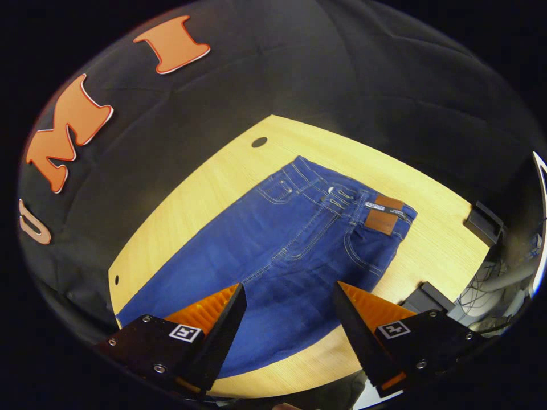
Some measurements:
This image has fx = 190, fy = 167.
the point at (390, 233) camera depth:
21cm
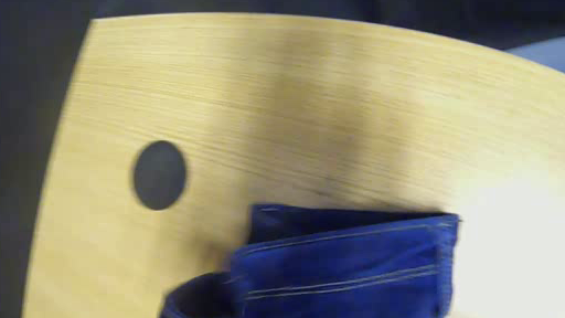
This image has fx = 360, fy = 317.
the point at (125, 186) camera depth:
28cm
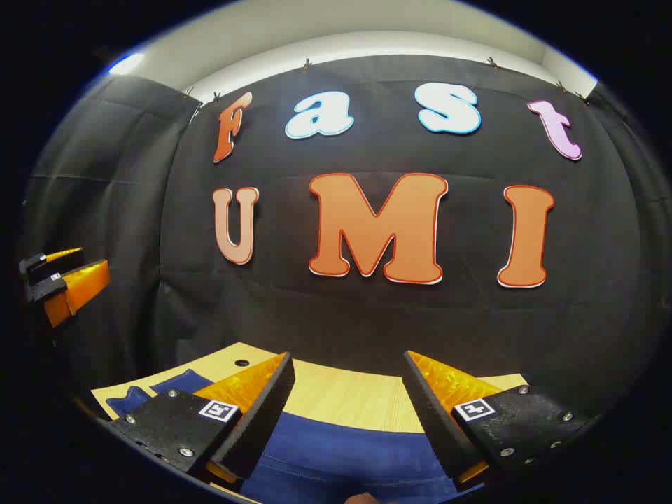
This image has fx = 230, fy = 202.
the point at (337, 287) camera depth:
63cm
